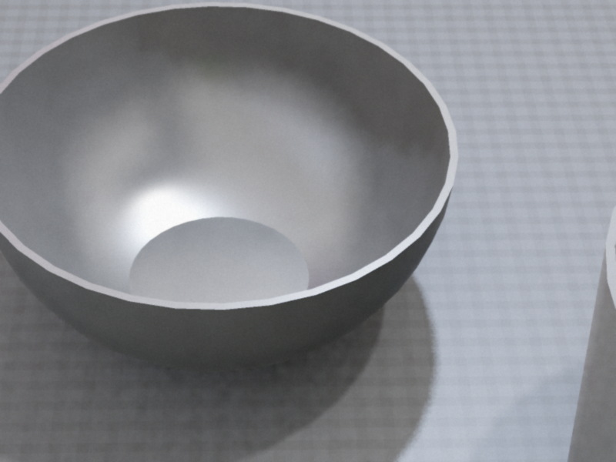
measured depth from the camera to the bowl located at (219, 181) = 66.5 centimetres
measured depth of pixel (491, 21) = 78.1 centimetres
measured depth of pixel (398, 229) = 61.5 centimetres
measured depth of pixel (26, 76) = 61.2 centimetres
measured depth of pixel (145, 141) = 65.9 centimetres
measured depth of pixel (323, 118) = 65.6 centimetres
